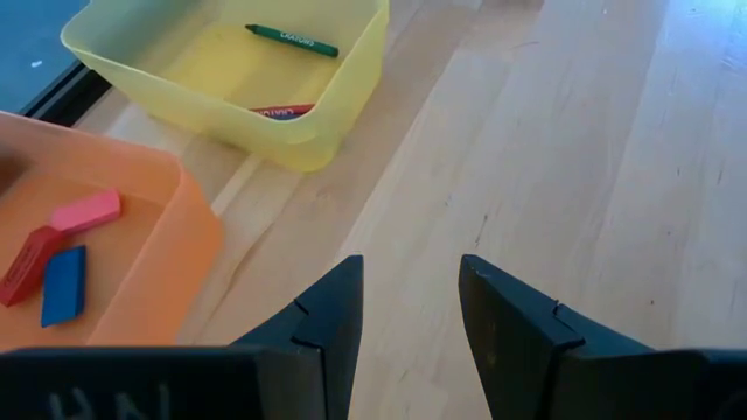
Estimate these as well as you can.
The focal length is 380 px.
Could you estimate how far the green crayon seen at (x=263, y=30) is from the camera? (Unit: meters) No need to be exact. From the lens, the green crayon seen at (x=263, y=30) is about 0.32m away.
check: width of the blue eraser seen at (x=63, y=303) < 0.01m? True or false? false
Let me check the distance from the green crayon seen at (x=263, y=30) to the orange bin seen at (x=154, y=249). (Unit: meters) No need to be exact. Measured in 3D, the distance from the green crayon seen at (x=263, y=30) to the orange bin seen at (x=154, y=249) is 0.22m.
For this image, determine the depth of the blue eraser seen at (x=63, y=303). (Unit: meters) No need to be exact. As far as I can tell, the blue eraser seen at (x=63, y=303) is 0.23m from the camera.
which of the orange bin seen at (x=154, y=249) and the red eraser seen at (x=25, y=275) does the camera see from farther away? Measured from the camera, the farther of the orange bin seen at (x=154, y=249) and the red eraser seen at (x=25, y=275) is the red eraser.
